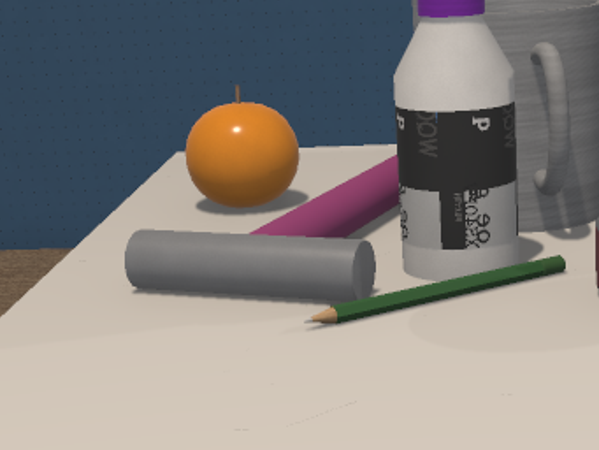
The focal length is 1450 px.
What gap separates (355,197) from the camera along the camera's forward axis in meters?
0.729

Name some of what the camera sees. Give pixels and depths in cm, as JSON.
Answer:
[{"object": "hammer", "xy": [276, 248], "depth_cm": 62.8}, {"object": "pencil", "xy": [438, 290], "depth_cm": 61.4}, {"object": "bottle", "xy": [455, 139], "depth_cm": 62.9}]

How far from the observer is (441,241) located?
642mm

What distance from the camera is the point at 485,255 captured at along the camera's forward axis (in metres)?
0.643

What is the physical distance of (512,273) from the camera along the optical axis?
24.85 inches

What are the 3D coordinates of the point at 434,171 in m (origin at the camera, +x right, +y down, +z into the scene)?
(0.059, -0.024, 0.635)

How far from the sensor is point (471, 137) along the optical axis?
629 millimetres

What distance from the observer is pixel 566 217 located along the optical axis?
0.724 m

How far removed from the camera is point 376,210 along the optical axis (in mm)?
749

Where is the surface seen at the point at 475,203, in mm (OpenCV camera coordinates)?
(77, -10, 636)

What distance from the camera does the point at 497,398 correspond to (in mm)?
498
